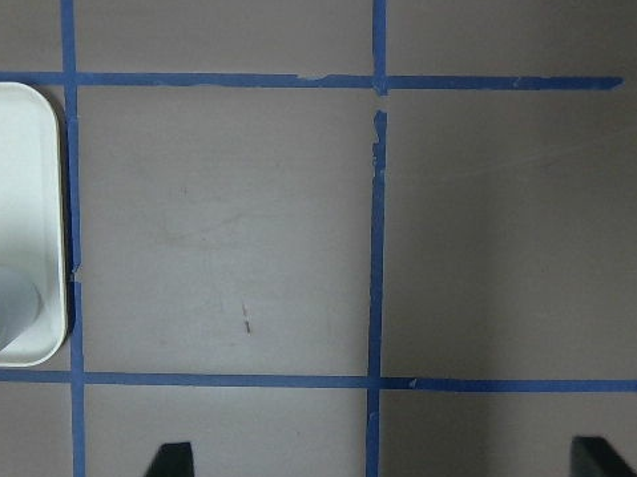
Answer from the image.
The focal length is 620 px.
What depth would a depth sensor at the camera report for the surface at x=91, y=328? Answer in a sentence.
Its depth is about 50.4 cm.
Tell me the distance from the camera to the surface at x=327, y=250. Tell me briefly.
Somewhere near 48.9 cm.
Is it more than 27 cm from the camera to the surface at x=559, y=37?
yes
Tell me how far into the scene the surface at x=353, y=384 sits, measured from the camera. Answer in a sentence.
That's 50.1 cm.
